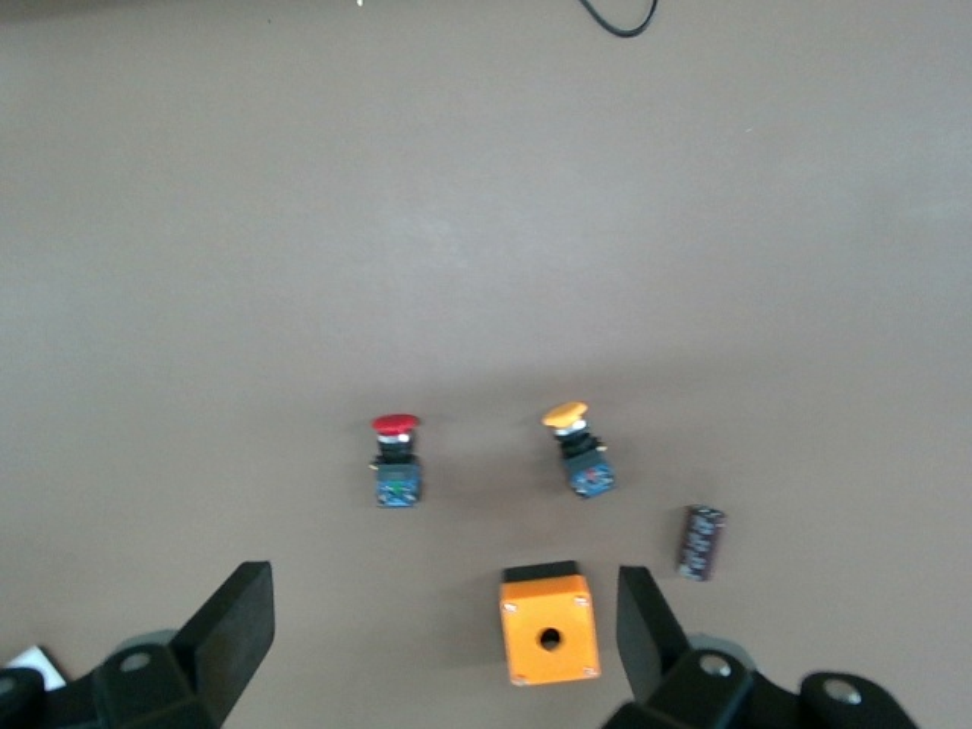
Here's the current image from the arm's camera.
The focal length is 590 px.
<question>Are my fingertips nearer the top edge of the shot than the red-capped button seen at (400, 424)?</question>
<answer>No</answer>
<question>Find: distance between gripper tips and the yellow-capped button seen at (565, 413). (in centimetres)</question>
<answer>35.4 cm</answer>
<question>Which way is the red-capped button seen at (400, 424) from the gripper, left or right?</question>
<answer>Left</answer>
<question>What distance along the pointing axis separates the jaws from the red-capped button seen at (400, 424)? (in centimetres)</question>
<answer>35.1 cm</answer>
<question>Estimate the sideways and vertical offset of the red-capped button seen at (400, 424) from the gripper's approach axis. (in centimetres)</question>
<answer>6.4 cm left, 3.1 cm down</answer>
